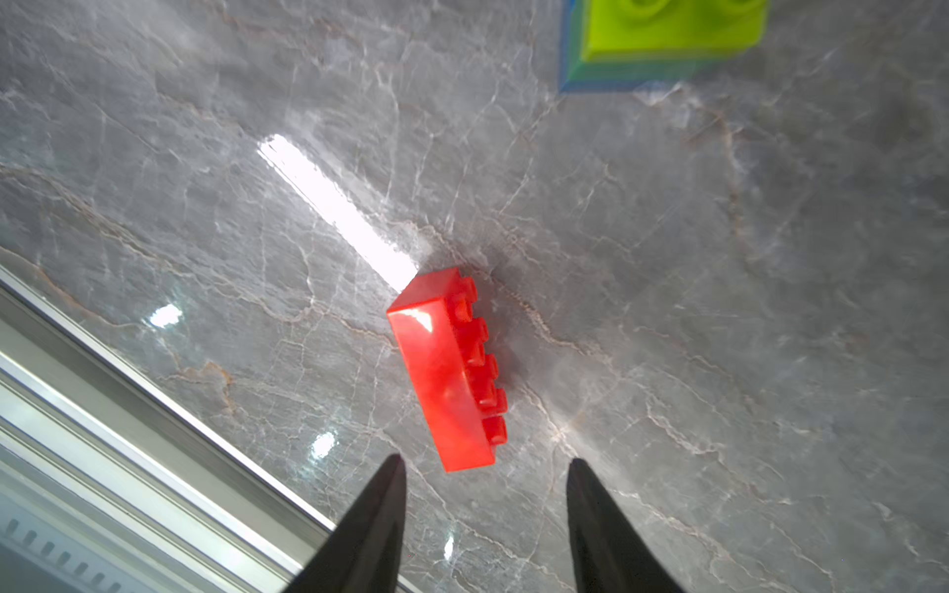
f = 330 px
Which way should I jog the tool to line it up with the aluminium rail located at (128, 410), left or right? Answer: Left!
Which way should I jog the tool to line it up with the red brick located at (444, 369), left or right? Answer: Left!
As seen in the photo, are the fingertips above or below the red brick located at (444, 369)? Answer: In the photo, the fingertips are below the red brick located at (444, 369).
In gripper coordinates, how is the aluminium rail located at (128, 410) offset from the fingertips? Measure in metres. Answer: The gripper should go 0.181 metres to the left, 0.040 metres down and 0.061 metres forward.
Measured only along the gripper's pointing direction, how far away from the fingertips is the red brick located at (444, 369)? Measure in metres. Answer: 0.022 metres along the approach axis.
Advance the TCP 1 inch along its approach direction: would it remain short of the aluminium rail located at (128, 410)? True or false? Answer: True
